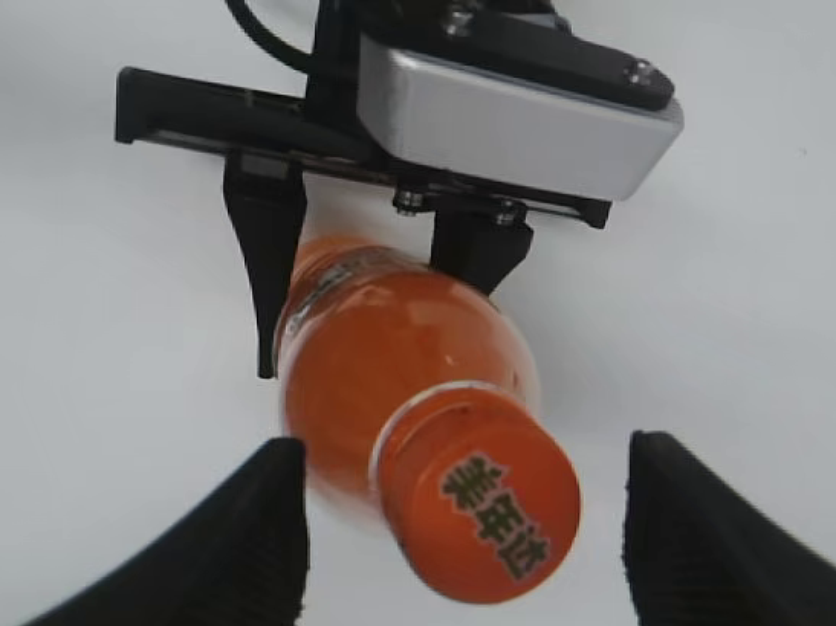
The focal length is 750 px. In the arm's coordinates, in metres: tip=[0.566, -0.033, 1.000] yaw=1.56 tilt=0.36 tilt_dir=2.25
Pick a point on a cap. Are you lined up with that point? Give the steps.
Cap: pixel (485, 512)
Where the gripper would land: (473, 495)
Offset right in the image ~ 0.000 m
Offset up in the image ~ 0.000 m
Image right, in the arm's axes = (cos(yaw), sin(yaw)) = (cos(1.56), sin(1.56)) = (0.011, 1.000)
Image up, in the arm's axes = (-sin(yaw), cos(yaw)) = (-1.000, 0.011)
Move = offset right * image right + offset up * image up = 0.000 * (0.011, 1.000) + 0.000 * (-1.000, 0.011) = (0.000, 0.000) m
Target = tip + move = (0.566, -0.033) + (0.000, 0.000) = (0.566, -0.033) m
Length of the move = sqrt(0.000**2 + 0.000**2) = 0.000 m
Lined up (within 0.02 m)? 0.000 < 0.02, so yes
